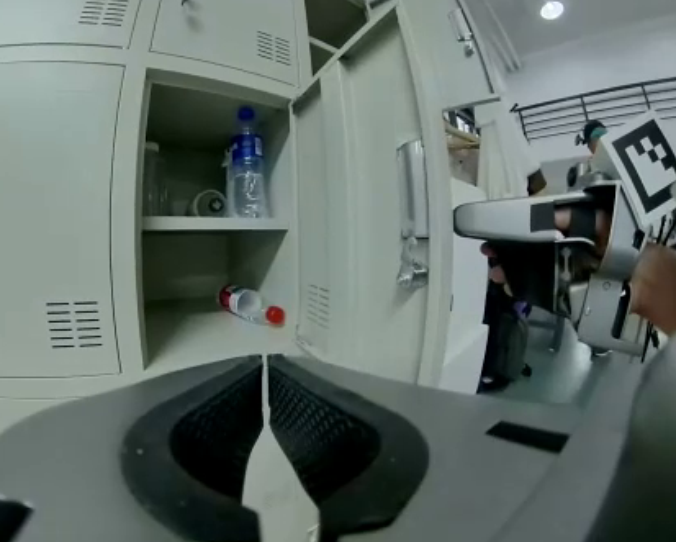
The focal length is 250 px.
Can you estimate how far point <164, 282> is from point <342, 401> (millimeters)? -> 703mm
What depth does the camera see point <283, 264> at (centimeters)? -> 46.6cm
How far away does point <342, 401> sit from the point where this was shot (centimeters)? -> 7.9cm
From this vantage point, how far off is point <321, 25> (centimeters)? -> 56.2cm
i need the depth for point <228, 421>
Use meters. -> 0.079m
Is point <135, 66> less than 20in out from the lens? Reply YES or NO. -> YES
